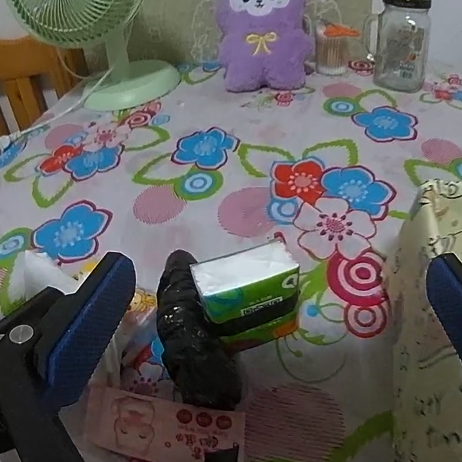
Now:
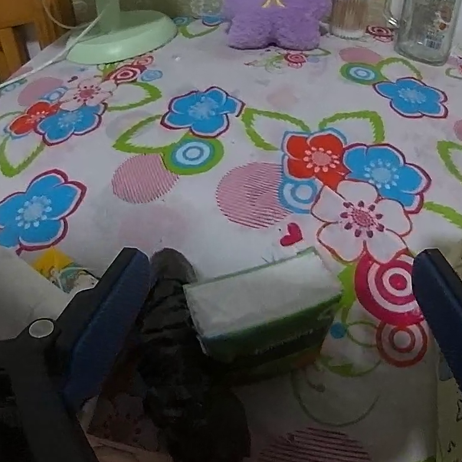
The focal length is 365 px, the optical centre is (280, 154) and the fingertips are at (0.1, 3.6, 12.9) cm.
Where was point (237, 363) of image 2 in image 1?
[229, 326]
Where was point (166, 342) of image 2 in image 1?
[178, 310]
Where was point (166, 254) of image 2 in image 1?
[178, 253]
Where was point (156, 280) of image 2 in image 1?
[170, 271]
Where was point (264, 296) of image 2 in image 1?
[247, 270]
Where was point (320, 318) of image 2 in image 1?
[285, 286]
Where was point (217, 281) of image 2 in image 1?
[213, 261]
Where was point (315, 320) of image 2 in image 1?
[282, 288]
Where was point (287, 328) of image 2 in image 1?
[262, 293]
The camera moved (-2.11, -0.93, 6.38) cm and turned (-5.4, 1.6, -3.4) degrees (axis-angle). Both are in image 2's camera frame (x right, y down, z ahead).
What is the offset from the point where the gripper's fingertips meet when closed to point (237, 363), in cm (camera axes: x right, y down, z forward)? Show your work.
Same point in image 1: (229, 326)
Lens distortion: too large to triangulate
Depth ≈ 12.7 cm
Right of the camera ≈ -1.7 cm
Down from the camera ≈ 8.3 cm
Offset = (right, down, depth) - fingertips = (-1.7, 8.3, 12.7) - (0.1, 3.6, 12.9) = (-1.8, 4.7, -0.2) cm
Would closing now pinch that exact spot? no
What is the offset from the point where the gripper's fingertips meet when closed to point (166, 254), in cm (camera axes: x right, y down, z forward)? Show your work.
Same point in image 1: (178, 253)
Lens distortion: significant, but it mostly cancels in the depth
Without the rotation = (178, 253) rotated by (5.4, -1.6, 3.4) degrees = (164, 211)
Parallax in y = 211 - 254 = -43 px
Pixels from centre = 211 - 154 = 57 px
Depth = (focal length · move down - pixels from centre · move ahead) / parallax = (365 · (-0.93) - 57 · 6.38) / (-43) = (-339.45 - 363.66) / (-43) = -703.11 / (-43) = 16.4 cm
Right of the camera ≈ -5.4 cm
Down from the camera ≈ 4.8 cm
Offset = (right, down, depth) - fingertips = (-5.4, 4.8, 16.4) - (0.1, 3.6, 12.9) = (-5.5, 1.2, 3.5) cm
Would closing now pinch that exact spot? no
